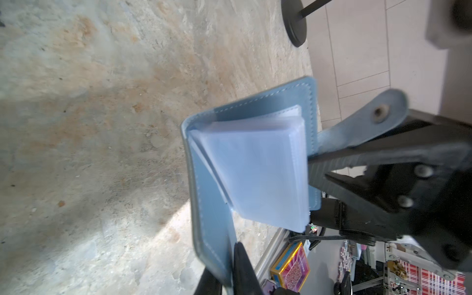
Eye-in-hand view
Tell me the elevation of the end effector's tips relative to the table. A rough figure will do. 9 centimeters
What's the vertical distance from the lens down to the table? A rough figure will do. 16 centimeters
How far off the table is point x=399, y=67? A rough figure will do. 18 centimeters
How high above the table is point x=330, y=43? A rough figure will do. 4 centimeters
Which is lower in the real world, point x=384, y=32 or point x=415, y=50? point x=384, y=32
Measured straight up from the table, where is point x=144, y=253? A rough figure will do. 0 centimeters
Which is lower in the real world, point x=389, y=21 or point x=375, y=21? point x=375, y=21
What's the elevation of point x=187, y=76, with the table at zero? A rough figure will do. 0 centimeters
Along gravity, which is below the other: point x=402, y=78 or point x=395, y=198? point x=395, y=198
